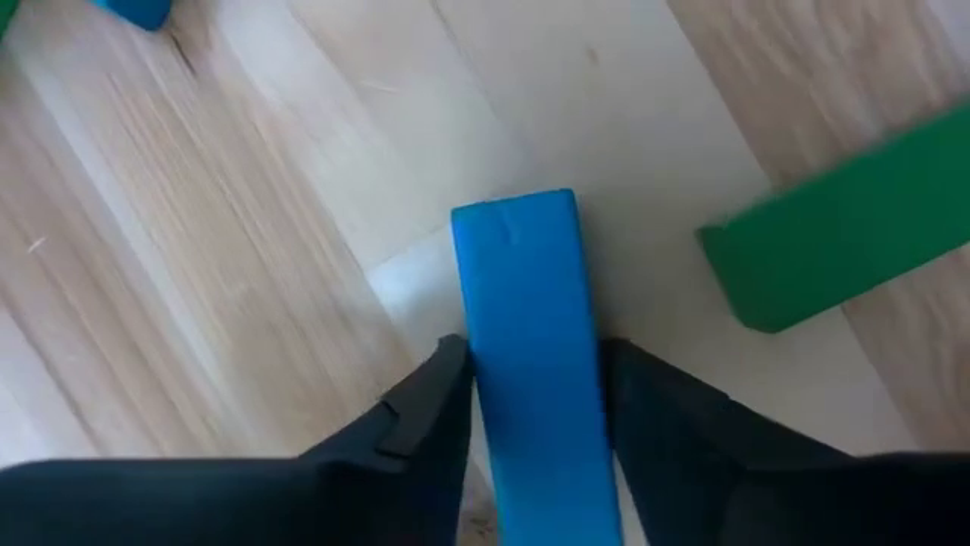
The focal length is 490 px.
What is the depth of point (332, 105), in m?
0.101
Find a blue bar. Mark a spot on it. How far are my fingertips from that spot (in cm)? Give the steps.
Where the fingertips would meet: pixel (535, 363), depth ≈ 11.0 cm
Blue bar: pixel (522, 334), depth ≈ 9.1 cm
Ahead = object depth - fingertip depth = 9.1 - 11.0 = -1.9 cm
Right of the fingertips ≈ -0.4 cm
Down from the fingertips ≈ -0.9 cm
Straight-line distance = sqrt(ahead^2 + right^2 + down^2) = sqrt((-1.9)^2 + (-0.4)^2 + (-0.9)^2) = 2.1 cm
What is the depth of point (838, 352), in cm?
9.9
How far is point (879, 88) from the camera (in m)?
0.095
